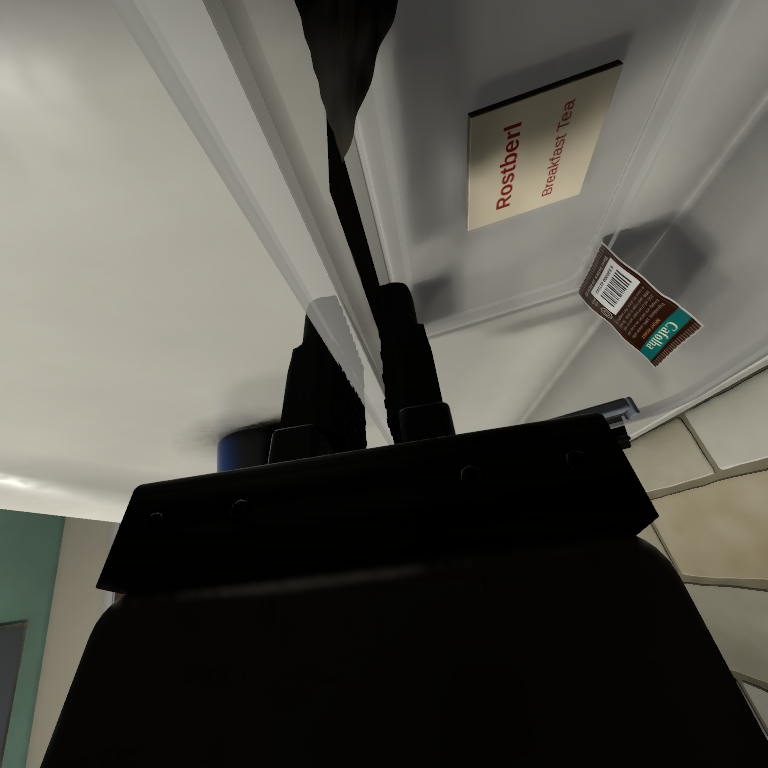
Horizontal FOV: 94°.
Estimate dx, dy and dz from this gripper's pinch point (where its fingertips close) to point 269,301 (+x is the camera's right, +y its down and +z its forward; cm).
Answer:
(-6.5, -3.1, 8.8)

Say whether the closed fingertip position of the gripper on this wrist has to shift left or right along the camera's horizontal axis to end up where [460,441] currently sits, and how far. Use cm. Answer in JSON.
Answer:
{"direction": "right", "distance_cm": 2.0}

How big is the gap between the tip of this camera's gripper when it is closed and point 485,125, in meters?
0.102

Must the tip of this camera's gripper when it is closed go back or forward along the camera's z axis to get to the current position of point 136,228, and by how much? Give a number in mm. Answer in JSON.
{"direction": "forward", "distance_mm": 30}

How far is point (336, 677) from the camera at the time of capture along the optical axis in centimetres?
4.8

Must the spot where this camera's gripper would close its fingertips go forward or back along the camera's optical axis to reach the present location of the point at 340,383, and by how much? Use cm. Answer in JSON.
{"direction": "back", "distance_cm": 3.0}

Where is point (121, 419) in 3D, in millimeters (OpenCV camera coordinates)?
(-218, 29, 296)

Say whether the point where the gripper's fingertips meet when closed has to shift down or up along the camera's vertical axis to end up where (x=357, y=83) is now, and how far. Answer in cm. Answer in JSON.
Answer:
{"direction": "up", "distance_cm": 5.1}

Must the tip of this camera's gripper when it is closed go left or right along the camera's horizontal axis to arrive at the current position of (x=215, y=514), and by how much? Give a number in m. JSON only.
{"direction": "left", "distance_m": 0.026}

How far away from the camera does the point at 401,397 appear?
0.274ft

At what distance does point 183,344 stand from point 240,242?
0.093 meters

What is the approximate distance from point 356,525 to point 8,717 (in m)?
3.180

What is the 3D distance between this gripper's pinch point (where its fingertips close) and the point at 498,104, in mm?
108

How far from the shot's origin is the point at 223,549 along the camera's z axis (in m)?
0.063

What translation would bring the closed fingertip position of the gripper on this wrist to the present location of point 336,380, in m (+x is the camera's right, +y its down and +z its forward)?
(-0.007, 0.018, -0.034)

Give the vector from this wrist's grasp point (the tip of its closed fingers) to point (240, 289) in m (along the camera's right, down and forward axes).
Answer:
(-0.077, -0.035, 0.074)

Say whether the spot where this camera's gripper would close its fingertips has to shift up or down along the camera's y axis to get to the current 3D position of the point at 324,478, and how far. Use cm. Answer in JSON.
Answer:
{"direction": "down", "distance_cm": 3.7}

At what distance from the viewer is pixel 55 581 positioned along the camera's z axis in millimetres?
2299

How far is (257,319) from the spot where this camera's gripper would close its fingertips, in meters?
0.127

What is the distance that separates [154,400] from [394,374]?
0.268 metres
